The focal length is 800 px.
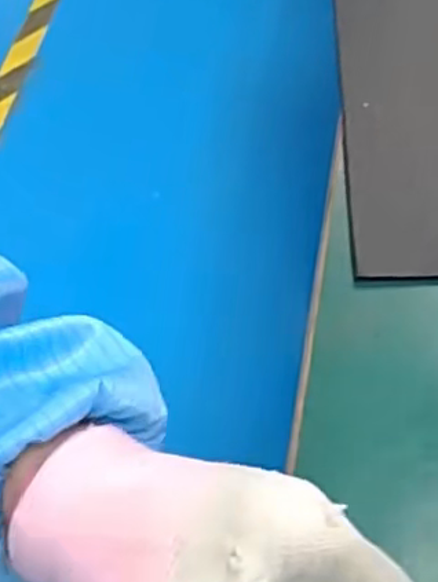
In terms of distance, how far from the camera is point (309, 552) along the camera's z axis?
24.3cm

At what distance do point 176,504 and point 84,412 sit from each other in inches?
1.77

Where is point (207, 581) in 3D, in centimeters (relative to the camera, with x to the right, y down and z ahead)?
(-0.3, 8.4, 23.9)

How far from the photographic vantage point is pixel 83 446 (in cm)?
26.8

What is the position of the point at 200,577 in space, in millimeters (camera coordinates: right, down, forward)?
(-5, 82, 239)

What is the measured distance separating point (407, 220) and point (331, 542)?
0.19 meters

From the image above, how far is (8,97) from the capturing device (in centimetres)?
136.6

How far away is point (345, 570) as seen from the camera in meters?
0.24

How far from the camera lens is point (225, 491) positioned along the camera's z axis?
25.6cm

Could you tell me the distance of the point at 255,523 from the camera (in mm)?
248

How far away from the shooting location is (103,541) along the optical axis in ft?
0.80

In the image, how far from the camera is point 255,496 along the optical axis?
25.5 cm

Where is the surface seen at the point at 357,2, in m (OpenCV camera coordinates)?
(0.081, -0.170, 0.455)

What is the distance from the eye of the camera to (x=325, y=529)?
24.7cm
